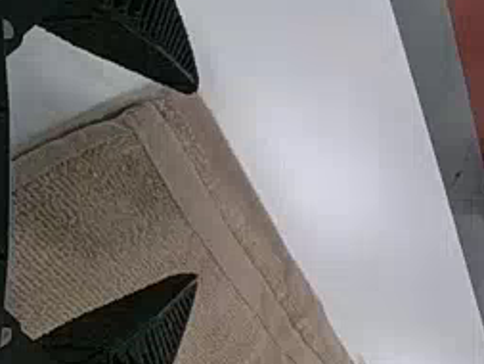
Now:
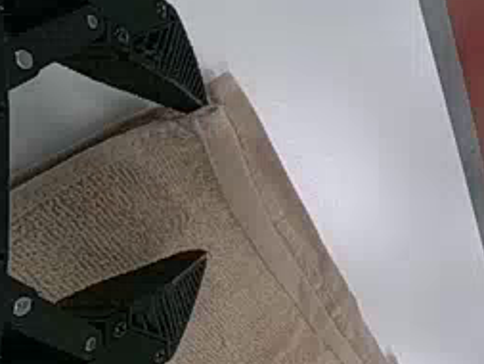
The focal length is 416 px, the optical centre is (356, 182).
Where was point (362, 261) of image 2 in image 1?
[332, 268]
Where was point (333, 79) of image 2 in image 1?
[299, 84]
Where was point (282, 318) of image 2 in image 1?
[243, 328]
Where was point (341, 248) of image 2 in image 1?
[309, 255]
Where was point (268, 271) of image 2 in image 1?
[227, 280]
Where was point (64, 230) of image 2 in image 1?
out of view
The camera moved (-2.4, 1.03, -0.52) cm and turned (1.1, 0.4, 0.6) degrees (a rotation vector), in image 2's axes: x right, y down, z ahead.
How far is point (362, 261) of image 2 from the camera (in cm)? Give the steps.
Same point in image 1: (332, 268)
Lens distortion: small
Corrected for the turn = (332, 268) rotated by (-1.1, -0.4, -0.6) degrees = (330, 277)
Shift in x = 330 - 362 = -32 px
Pixels from centre = 330 - 356 = -26 px
Depth = (focal length * move right - pixels from centre * move ahead) / shift = (416 * (-2.4) - (-26) * (-0.52)) / (-32) = (-998.4 - 13.52) / (-32) = -1011.92 / (-32) = 31.6 cm
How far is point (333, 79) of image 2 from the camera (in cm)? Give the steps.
Same point in image 1: (299, 84)
Lens distortion: small
Corrected for the turn = (299, 84) rotated by (-1.1, -0.4, -0.6) degrees = (295, 93)
Shift in x = 295 - 333 = -38 px
Pixels from centre = 295 - 356 = -61 px
Depth = (focal length * move right - pixels from centre * move ahead) / shift = (416 * (-2.4) - (-61) * (-0.52)) / (-38) = (-998.4 - 31.72) / (-38) = -1030.12 / (-38) = 27.1 cm
